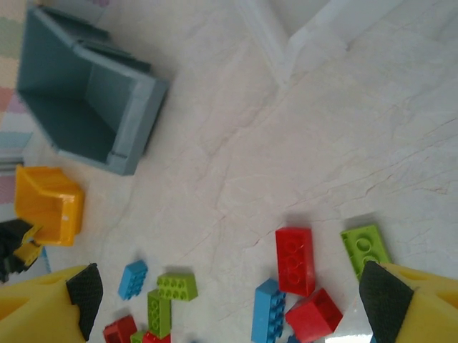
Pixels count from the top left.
Suppose the small lime-green plastic studded brick at column 175, row 286 slid a tiny bit right within the picture. Would its on-screen distance from the lime green lego at column 363, row 242 grow? No
If the small lime-green plastic studded brick at column 175, row 286 tows the lime green lego at column 363, row 242 behind it, which way is the pair heading in the image, right or left? Left
